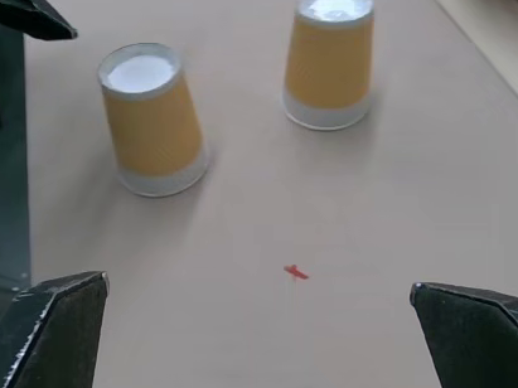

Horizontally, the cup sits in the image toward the left.
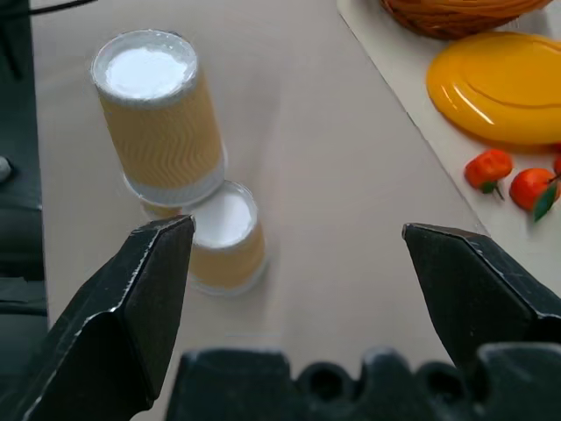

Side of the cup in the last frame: left.
